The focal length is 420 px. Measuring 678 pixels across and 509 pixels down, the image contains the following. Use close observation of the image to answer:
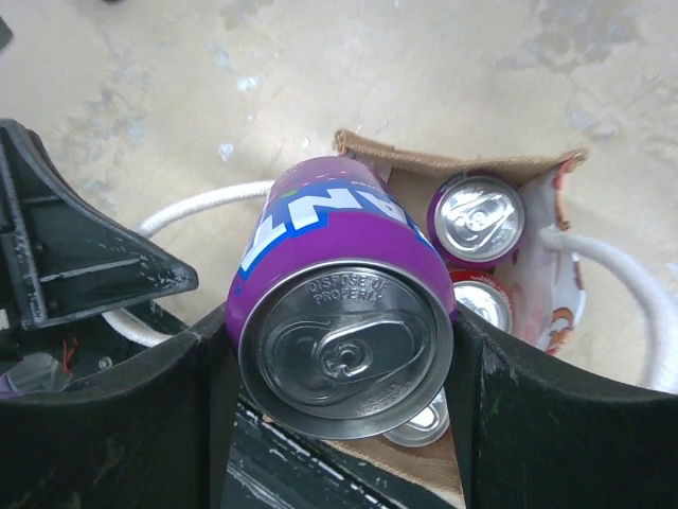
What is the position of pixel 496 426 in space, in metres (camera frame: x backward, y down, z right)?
(-0.086, 0.035, 0.031)

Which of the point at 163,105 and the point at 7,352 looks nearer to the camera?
the point at 7,352

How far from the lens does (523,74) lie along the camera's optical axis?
0.36 meters

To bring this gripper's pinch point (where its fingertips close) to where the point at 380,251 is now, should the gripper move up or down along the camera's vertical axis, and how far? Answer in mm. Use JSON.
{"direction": "up", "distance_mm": 18}

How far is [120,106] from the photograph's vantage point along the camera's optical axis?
1.463ft

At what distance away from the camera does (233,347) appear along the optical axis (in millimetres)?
116

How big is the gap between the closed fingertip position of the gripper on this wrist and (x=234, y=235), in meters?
0.30

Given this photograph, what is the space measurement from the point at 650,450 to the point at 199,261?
1.415ft

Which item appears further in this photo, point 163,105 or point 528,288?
point 163,105

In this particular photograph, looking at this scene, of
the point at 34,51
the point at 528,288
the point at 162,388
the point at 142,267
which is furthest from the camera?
the point at 34,51

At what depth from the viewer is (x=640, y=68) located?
1.114 ft

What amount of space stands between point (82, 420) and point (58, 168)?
1.717ft

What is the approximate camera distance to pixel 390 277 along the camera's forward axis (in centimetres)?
10.3

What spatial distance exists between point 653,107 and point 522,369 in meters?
0.37

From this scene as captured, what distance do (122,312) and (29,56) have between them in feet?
1.39

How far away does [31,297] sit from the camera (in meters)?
0.20

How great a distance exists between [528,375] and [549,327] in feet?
0.62

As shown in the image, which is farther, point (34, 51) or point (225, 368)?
point (34, 51)

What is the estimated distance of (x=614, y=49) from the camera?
13.49 inches

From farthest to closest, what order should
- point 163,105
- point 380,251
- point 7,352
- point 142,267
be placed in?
point 163,105 → point 142,267 → point 7,352 → point 380,251

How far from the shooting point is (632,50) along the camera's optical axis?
34.0cm

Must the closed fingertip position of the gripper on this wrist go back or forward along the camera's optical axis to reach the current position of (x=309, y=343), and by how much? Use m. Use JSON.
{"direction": "back", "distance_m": 0.043}

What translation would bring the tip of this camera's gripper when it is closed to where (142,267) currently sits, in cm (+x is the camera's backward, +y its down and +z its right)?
(-8.8, -1.1, -11.6)

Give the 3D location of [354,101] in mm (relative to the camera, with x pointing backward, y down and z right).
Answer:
(-391, -150, 8)

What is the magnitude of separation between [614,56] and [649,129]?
0.222ft

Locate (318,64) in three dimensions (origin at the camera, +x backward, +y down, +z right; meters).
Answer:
(-0.397, -0.188, -0.027)

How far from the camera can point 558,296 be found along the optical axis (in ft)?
0.79
